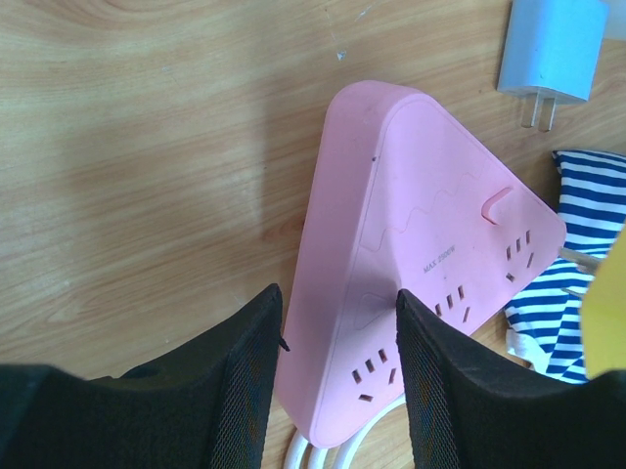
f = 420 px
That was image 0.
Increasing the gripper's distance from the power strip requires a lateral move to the left.
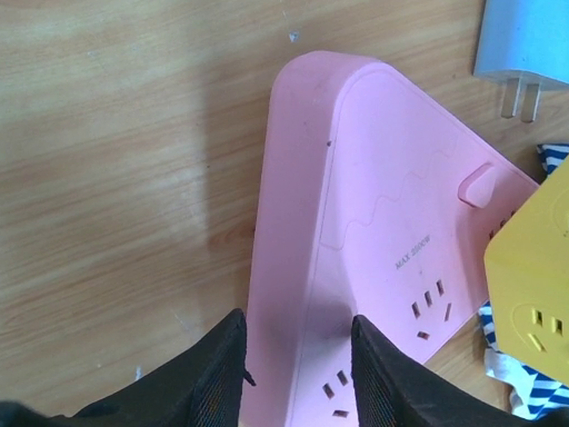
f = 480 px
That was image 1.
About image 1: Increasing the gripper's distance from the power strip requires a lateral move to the left.
